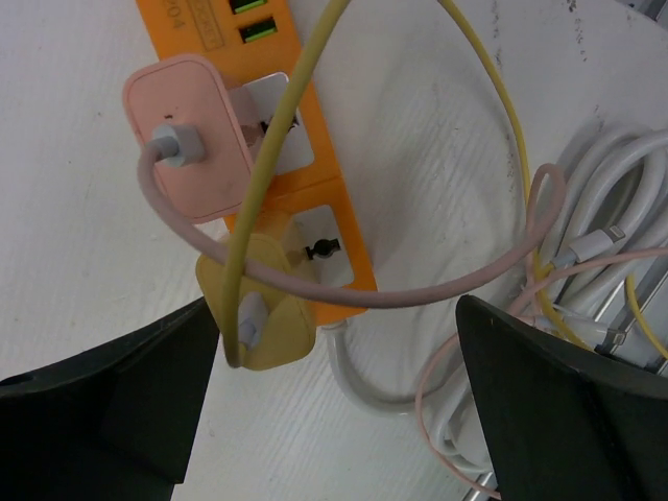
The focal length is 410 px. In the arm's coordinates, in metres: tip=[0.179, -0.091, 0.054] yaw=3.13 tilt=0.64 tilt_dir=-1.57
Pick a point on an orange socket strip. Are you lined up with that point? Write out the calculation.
Orange socket strip: pixel (184, 26)
Where the gripper would land if lowered straight down: (339, 293)
Error right in the picture ≈ -0.052 m
Error up in the picture ≈ 0.095 m
Picture right, in the arm's axes = (cos(yaw), sin(yaw)) = (cos(3.13), sin(3.13)) = (-1.000, 0.012)
Picture up, in the arm's axes = (-sin(yaw), cos(yaw)) = (-0.012, -1.000)
Move = error right × picture right + error up × picture up = -0.052 × (-1.000, 0.012) + 0.095 × (-0.012, -1.000) = (0.051, -0.096) m
Goal = tip + move = (0.179, -0.091) + (0.051, -0.096) = (0.230, -0.187) m
Length of the move = √(0.051² + (-0.096)²) = 0.109 m
Lined up (within 0.02 m)? 0.109 ≥ 0.02, so no
